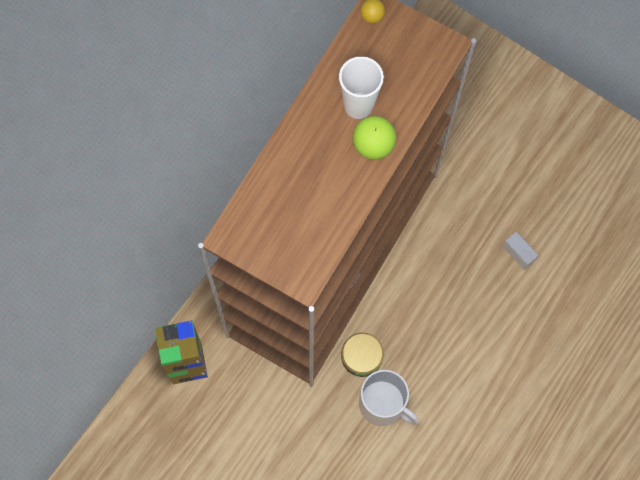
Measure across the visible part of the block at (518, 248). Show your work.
True span ≈ 6.9 cm
Edges: (509, 238), (532, 263)
Apparent span = √((532 − 509)² + (263 − 238)²) = 34 px
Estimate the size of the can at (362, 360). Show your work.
True span ≈ 8.6 cm
Edges: (362, 333), (362, 376)
Apparent span = 376 − 333 = 43 px
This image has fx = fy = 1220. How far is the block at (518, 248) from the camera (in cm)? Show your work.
Depth = focal length × true span / apparent span = 1220 × 6.9 / 34 = 247.6 cm
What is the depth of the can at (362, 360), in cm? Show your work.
Depth = focal length × true span / apparent span = 1220 × 8.6 / 43 = 244.0 cm
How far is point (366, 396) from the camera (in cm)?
243.5
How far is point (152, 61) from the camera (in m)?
3.495
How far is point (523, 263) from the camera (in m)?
2.493
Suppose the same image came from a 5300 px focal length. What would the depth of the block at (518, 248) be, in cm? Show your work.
Depth = focal length × true span / apparent span = 5300 × 6.9 / 34 = 1075.6 cm
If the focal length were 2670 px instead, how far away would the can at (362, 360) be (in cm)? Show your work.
Depth = focal length × true span / apparent span = 2670 × 8.6 / 43 = 534.0 cm
